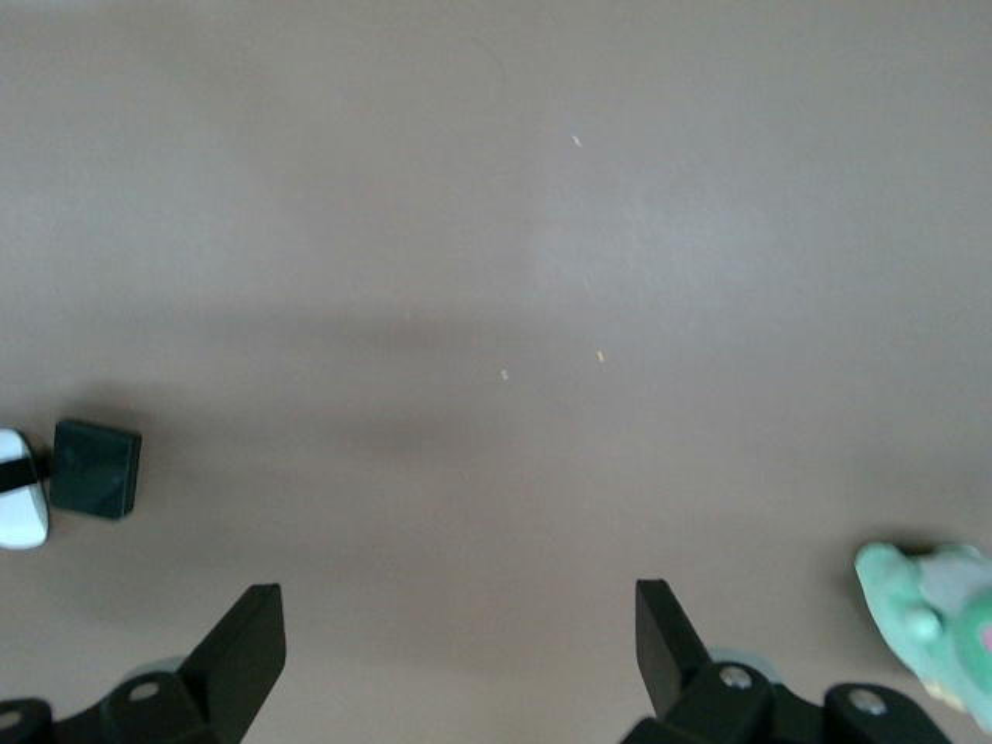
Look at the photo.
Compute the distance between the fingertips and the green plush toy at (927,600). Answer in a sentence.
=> It measures 447 millimeters.
